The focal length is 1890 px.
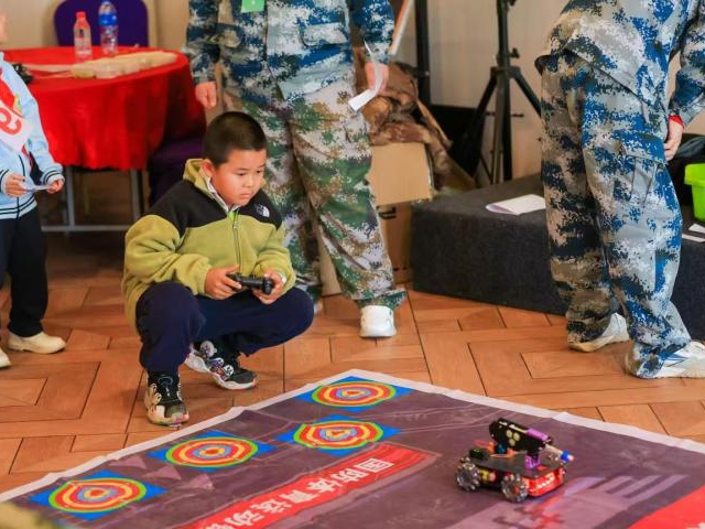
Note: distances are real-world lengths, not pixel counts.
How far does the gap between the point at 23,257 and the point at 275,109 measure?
0.79 meters

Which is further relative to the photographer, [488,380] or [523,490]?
[488,380]

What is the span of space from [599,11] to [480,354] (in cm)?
109

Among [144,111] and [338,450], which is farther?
[144,111]

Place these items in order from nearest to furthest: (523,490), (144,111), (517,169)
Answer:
(523,490)
(144,111)
(517,169)

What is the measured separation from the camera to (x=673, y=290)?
5056mm

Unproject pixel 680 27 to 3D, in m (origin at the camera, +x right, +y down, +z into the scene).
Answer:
(0.75, -0.54, 4.34)

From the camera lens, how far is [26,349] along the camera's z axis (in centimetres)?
526

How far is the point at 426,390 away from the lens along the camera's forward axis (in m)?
4.47

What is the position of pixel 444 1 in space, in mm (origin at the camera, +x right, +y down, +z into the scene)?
(370, -1058, 7616)

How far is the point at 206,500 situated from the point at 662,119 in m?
1.50

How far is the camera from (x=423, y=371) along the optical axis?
477 cm

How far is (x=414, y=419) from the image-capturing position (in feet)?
13.7

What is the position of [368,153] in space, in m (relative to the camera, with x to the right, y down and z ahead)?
(0.04, -0.31, 5.29)

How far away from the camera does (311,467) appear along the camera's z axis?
3759 mm

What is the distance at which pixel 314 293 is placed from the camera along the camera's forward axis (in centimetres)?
576

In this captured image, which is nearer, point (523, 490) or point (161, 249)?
point (523, 490)

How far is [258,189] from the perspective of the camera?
4339mm

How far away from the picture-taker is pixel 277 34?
197 inches

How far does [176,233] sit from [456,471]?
102 centimetres

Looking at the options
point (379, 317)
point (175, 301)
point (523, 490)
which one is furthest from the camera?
point (379, 317)

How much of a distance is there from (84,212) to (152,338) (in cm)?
393

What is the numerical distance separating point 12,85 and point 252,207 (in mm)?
841
